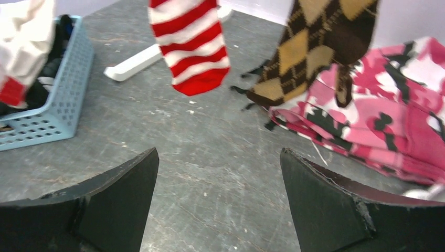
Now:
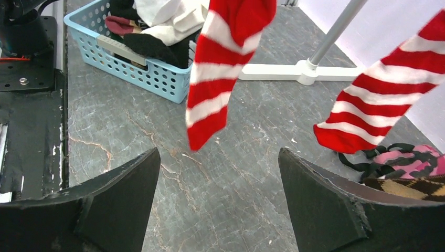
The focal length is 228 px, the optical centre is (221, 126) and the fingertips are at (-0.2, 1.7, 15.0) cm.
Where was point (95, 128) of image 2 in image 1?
out of view
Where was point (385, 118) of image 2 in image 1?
[210, 43]
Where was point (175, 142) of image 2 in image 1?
[85, 170]
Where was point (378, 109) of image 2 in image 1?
[196, 41]
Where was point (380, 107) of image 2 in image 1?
[196, 39]
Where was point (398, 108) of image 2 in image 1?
[211, 30]
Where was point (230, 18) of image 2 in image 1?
out of view
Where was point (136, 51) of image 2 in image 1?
out of view
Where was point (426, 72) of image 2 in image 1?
out of view
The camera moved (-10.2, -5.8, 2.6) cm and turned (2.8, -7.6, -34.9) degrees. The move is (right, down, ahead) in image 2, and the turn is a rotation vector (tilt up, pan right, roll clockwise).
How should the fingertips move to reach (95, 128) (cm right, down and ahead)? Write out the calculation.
In image 1: out of view, so can't triangulate
Depth ≈ 33.3 cm
Right of the camera ≈ -18.6 cm
Down from the camera ≈ 0.3 cm
From the fingertips = (right, down, depth) - fingertips = (-18.6, 0.3, 33.3) - (-0.2, 1.7, 15.0) = (-18.4, -1.4, 18.3) cm
Would the fingertips close on that exact spot? no
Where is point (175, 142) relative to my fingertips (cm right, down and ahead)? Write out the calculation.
In image 1: (85, 170)
Lens distortion: small
Corrected for the turn = (85, 170) rotated by (-2.8, 7.6, 34.9) degrees = (118, 106)
Parallax in x = 118 - 175 = -57 px
Pixels from centre = 118 - 221 = -103 px
Depth = (focal length * move right - pixels from centre * move ahead) / parallax = (228 * (-10.2) - (-103) * 2.6) / (-57) = (-2325.6 - (-267.8)) / (-57) = -2057.8 / (-57) = 36.1 cm
Right of the camera = (x - centre x) * depth / focal length = (175 - 221) * 36.1 / 228 = -7.3 cm
Down from the camera = (y - centre y) * depth / focal length = (142 - 126) * 36.1 / 228 = 2.5 cm
From the fingertips = (right, down, depth) - fingertips = (-7.3, 2.5, 36.1) - (-0.2, 1.7, 15.0) = (-7.1, 0.8, 21.1) cm
Would the fingertips close on that exact spot? no
